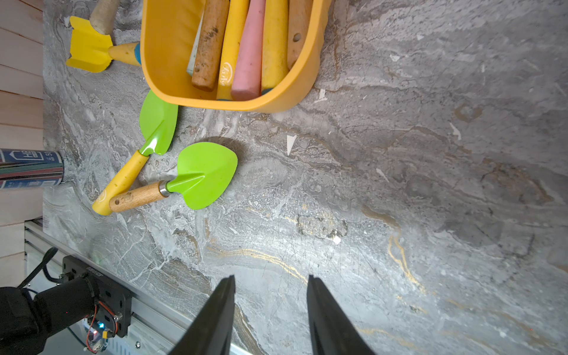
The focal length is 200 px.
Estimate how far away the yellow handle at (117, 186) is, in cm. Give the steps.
Actual size ≈ 9.6 cm
Edges: (98, 213), (142, 154)
Size in pixels = √((142 − 98)² + (213 − 154)²) = 74 px
Depth = focal length × actual size ÷ size in pixels = 200 × 9.6 ÷ 74 = 25.9 cm
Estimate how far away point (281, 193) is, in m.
0.202
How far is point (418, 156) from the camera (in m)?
0.154
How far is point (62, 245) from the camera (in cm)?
40.1
